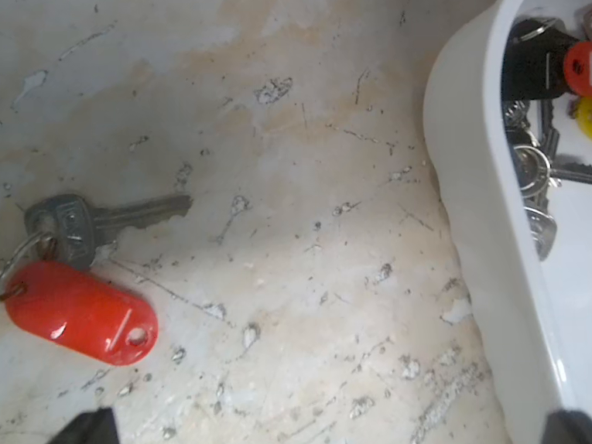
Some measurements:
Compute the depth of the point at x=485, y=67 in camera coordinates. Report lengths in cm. 12.5 centimetres
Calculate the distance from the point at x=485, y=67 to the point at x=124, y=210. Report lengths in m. 0.125 metres
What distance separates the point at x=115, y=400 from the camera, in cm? 19.0 centimetres
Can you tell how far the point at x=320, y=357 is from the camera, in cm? 20.3 centimetres
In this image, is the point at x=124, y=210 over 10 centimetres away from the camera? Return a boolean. True
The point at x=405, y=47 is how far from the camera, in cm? 19.8 centimetres
